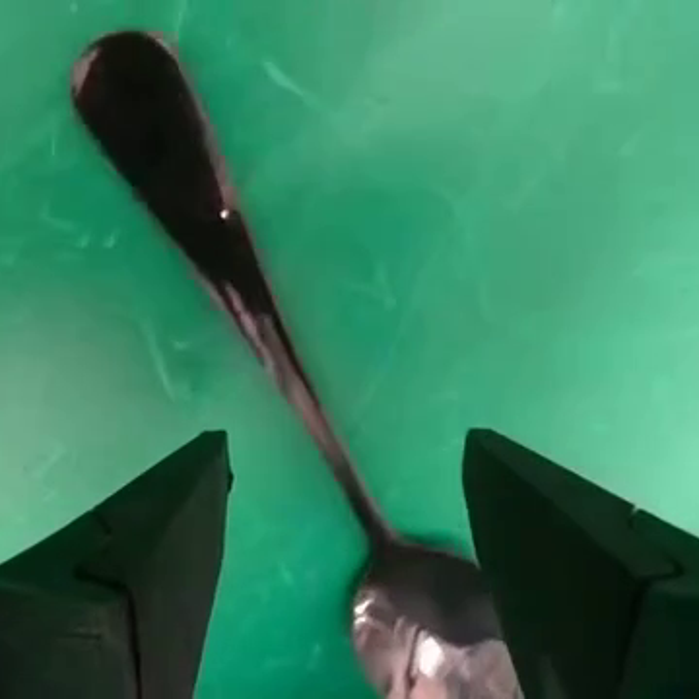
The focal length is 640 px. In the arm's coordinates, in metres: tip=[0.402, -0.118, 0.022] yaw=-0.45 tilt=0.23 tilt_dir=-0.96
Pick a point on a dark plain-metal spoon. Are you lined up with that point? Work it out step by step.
Dark plain-metal spoon: pixel (232, 292)
Spot straight below the gripper: (303, 386)
Error right in the picture ≈ -0.014 m
Error up in the picture ≈ 0.022 m
Picture right, in the arm's axes = (cos(yaw), sin(yaw)) = (cos(-0.45), sin(-0.45)) = (0.900, -0.435)
Picture up, in the arm's axes = (-sin(yaw), cos(yaw)) = (0.435, 0.900)
Move = error right × picture right + error up × picture up = -0.014 × (0.900, -0.435) + 0.022 × (0.435, 0.900) = (-0.003, 0.026) m
Goal = tip + move = (0.402, -0.118) + (-0.003, 0.026) = (0.399, -0.092) m
Distance to move = √((-0.003)² + 0.026²) = 0.026 m
Lined up (within 0.02 m)? 0.026 ≥ 0.02, so no
